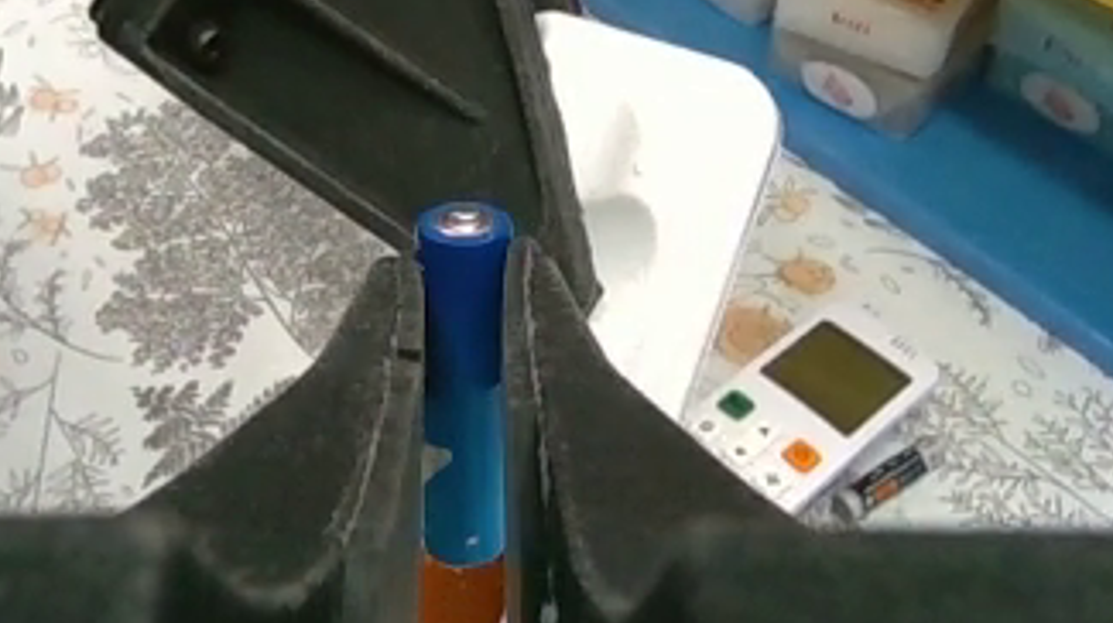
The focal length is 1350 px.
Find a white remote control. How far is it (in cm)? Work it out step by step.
Position in the image: (833, 391)
Opposite edges: (770, 349), (863, 459)
Span in the image = √((863 - 770)² + (459 - 349)²) = 144 px
Physical span ≈ 4.6 cm
Depth = focal length × physical span / span in the image = 1350 × 4.6 / 144 = 43.1 cm
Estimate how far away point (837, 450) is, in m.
0.414
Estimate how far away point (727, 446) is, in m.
0.414
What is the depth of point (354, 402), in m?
0.101
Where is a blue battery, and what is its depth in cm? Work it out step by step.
Position in the image: (460, 237)
Opposite edges: (465, 203), (465, 566)
Span in the image = 566 - 203 = 363 px
Physical span ≈ 3.9 cm
Depth = focal length × physical span / span in the image = 1350 × 3.9 / 363 = 14.5 cm
